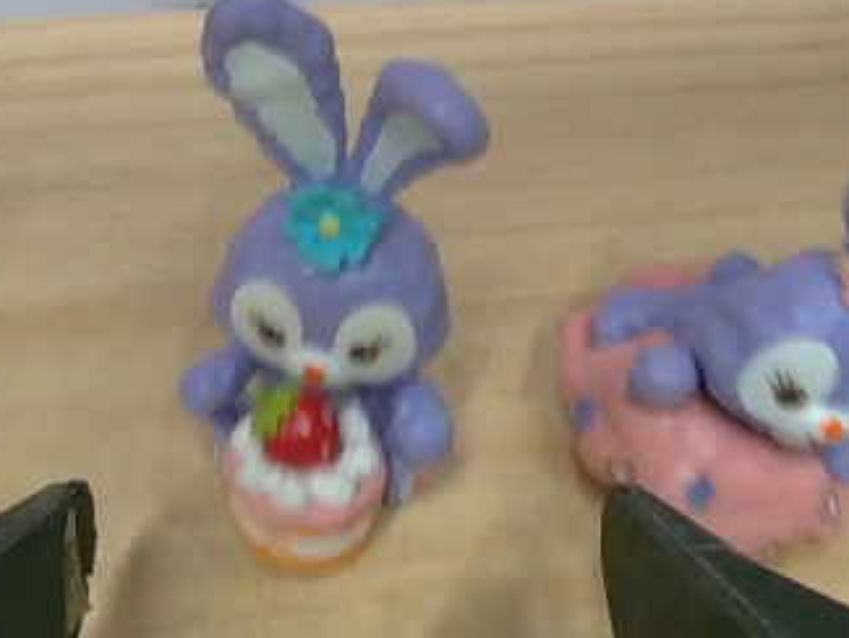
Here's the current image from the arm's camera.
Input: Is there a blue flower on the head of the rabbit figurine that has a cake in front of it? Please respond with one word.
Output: Yes
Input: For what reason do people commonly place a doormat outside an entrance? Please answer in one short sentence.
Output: A doormat allows people to wipe dirt and moisture from their shoes before entering.
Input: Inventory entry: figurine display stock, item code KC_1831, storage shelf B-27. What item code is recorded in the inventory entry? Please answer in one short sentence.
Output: The recorded item code is KC_1831.
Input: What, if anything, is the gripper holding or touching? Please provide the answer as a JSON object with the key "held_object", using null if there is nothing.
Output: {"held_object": null}
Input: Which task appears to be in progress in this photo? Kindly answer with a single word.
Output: Grasping
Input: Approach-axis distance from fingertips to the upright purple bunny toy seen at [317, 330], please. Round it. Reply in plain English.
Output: Something like 2 centimeters.
